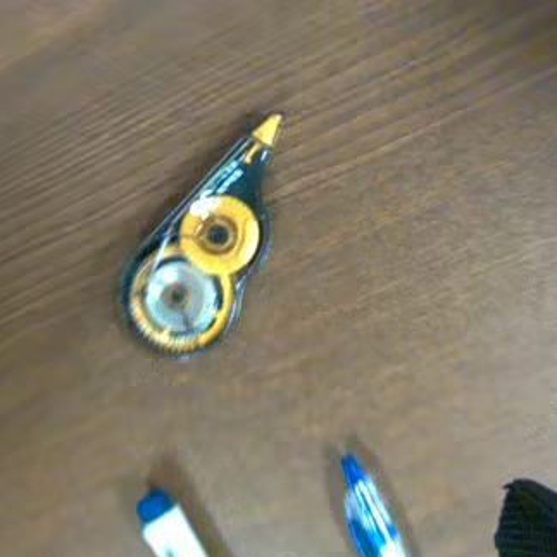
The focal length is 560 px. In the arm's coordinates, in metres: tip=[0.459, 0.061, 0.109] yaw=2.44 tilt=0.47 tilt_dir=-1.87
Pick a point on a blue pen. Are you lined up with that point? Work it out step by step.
Blue pen: at (375, 533)
Going straight down, the gripper lands at: (307, 393)
Gap right in the picture ≈ 0.026 m
Gap up in the picture ≈ -0.048 m
Picture right, in the arm's axes = (cos(yaw), sin(yaw)) = (cos(2.44), sin(2.44)) = (-0.764, 0.645)
Picture up, in the arm's axes = (-sin(yaw), cos(yaw)) = (-0.645, -0.764)
Move = gap right × picture right + gap up × picture up = 0.026 × (-0.764, 0.645) + (-0.048) × (-0.645, -0.764) = (0.011, 0.053) m
New position = tip + move = (0.459, 0.061) + (0.011, 0.053) = (0.470, 0.114) m
Length of the move = √(0.011² + 0.053²) = 0.054 m
Lined up (within 0.02 m)? 0.054 ≥ 0.02, so no
